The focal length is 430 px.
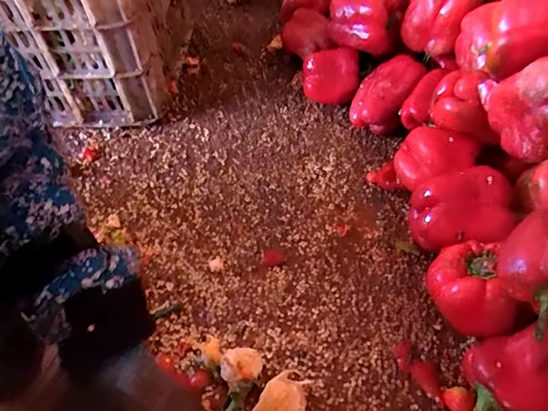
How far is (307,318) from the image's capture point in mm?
484

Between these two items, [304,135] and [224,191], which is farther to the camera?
[304,135]

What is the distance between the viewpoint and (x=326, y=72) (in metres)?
0.712

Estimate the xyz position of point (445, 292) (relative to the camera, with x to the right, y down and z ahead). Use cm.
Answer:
(17.3, 8.8, 43.6)

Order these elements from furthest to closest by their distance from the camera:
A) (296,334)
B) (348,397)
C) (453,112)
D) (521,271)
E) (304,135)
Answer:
(304,135) → (453,112) → (296,334) → (348,397) → (521,271)

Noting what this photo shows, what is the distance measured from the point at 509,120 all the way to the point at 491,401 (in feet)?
0.976

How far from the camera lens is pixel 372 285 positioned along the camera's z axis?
508 millimetres

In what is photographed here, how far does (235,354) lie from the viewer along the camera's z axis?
42.9 centimetres

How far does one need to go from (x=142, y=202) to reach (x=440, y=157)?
0.398 m

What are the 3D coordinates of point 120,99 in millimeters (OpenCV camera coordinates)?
(-238, -165, 674)

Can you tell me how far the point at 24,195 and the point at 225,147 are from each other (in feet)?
1.207

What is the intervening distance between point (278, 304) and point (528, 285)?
0.251m

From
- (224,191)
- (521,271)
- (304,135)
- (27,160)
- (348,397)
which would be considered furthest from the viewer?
(304,135)

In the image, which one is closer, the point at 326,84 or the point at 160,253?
the point at 160,253

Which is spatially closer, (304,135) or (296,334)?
(296,334)

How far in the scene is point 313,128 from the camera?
0.689m

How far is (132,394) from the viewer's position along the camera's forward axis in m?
0.315

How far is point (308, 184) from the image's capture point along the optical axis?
611mm

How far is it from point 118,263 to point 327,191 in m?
0.325

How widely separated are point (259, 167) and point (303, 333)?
263 mm

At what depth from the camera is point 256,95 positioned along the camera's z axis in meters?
0.753

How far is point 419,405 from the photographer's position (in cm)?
42.4

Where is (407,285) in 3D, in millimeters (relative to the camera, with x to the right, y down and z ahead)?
(156, 94, 505)
